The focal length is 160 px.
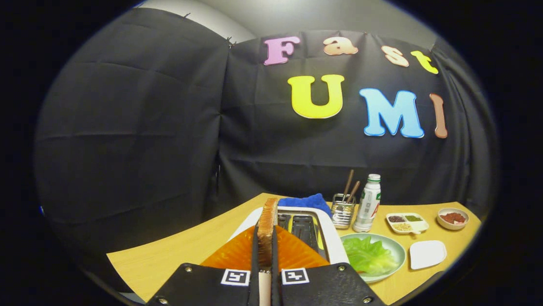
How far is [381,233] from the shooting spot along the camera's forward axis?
346 millimetres

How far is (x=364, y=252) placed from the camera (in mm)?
246

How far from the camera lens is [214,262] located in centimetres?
7.0

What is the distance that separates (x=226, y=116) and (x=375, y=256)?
110.4cm

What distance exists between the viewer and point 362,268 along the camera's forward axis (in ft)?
0.63

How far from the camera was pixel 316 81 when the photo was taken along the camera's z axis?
0.81m

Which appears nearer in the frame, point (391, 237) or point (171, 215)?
point (391, 237)

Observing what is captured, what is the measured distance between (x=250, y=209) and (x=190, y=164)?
0.48 meters

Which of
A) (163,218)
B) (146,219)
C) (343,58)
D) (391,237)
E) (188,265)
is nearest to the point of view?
(188,265)

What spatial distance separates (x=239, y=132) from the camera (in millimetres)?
983

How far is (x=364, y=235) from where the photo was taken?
0.31 meters

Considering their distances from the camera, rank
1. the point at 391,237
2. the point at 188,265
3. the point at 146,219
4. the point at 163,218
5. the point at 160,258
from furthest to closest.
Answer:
the point at 163,218
the point at 146,219
the point at 391,237
the point at 160,258
the point at 188,265

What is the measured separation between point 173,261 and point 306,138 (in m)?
0.82

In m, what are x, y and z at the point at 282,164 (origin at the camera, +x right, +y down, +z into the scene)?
(0.063, 0.072, 0.877)

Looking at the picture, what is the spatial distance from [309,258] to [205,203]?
3.288 feet

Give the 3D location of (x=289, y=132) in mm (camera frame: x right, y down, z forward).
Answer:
(97, -131, 866)

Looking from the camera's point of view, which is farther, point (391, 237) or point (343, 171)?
point (343, 171)

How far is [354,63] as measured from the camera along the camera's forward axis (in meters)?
0.71

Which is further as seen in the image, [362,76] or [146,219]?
[362,76]

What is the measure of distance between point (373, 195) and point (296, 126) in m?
0.59

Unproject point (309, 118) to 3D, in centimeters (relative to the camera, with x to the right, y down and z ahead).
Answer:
(20.5, -21.6, 82.3)

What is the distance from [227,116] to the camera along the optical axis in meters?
1.02

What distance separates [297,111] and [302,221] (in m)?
0.75
